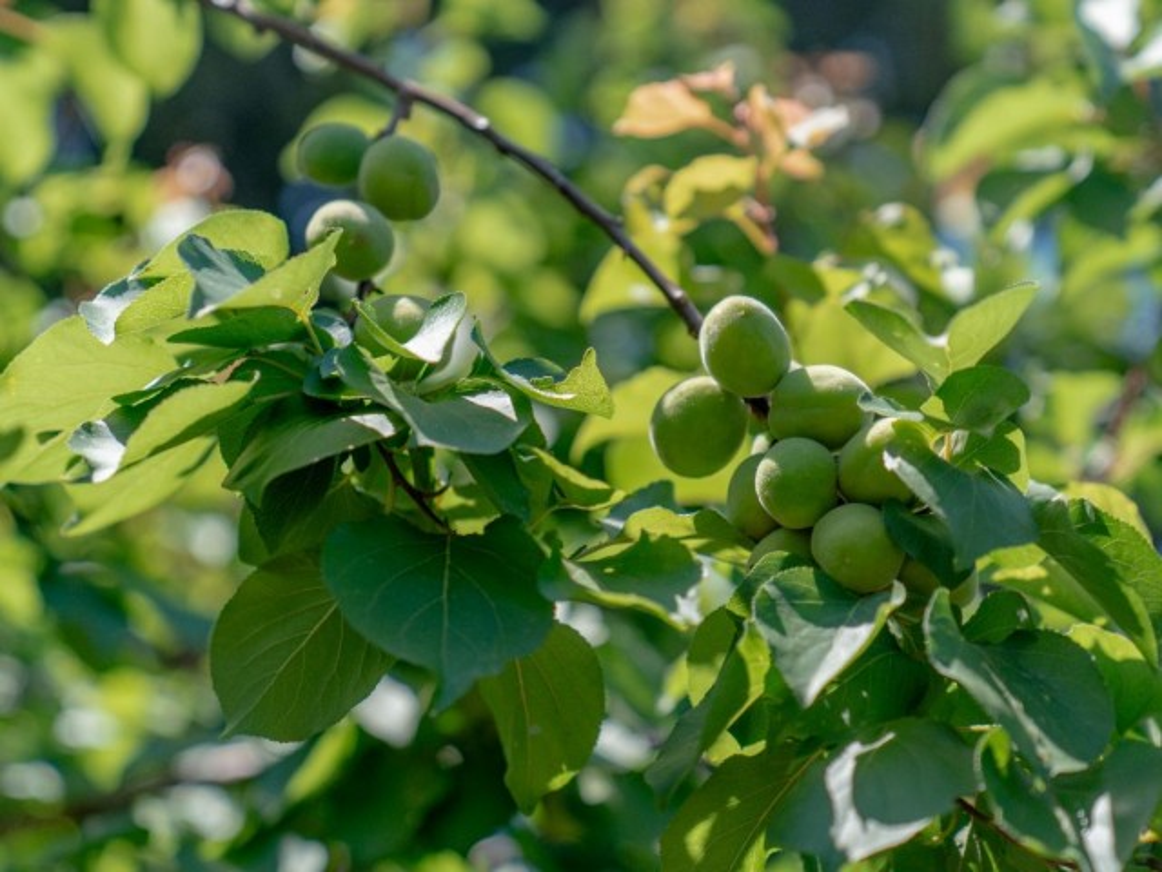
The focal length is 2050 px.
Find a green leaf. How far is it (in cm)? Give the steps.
Location: (440, 596)
Edge pixels: (324, 560), (551, 627)
Apparent span = sqrt((551 - 324)**2 + (627 - 560)**2) = 237 px
Actual span ~ 6.6 cm
Distance from the camera = focal length * actual span / apparent span = 2050 * 6.6 / 237 = 57.1 cm
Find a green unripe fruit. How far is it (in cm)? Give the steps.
Location: (698, 427)
Edge pixels: (670, 471), (721, 389)
Apparent span = sqrt((721 - 670)**2 + (471 - 389)**2) = 97 px
Actual span ~ 3.1 cm
Distance from the camera = focal length * actual span / apparent span = 2050 * 3.1 / 97 = 65.5 cm
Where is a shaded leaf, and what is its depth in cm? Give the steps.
Location: (289, 654)
Edge pixels: (275, 560), (300, 740)
Apparent span = sqrt((300 - 275)**2 + (740 - 560)**2) = 182 px
Actual span ~ 5.5 cm
Distance from the camera = focal length * actual span / apparent span = 2050 * 5.5 / 182 = 62.0 cm
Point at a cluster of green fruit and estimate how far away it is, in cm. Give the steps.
Location: (796, 453)
Edge pixels: (701, 329), (919, 591)
Apparent span = sqrt((919 - 701)**2 + (591 - 329)**2) = 341 px
Actual span ~ 10.3 cm
Distance from the camera = focal length * actual span / apparent span = 2050 * 10.3 / 341 = 61.9 cm
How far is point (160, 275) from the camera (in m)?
0.59
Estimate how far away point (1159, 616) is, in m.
0.61
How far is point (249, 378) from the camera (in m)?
0.59
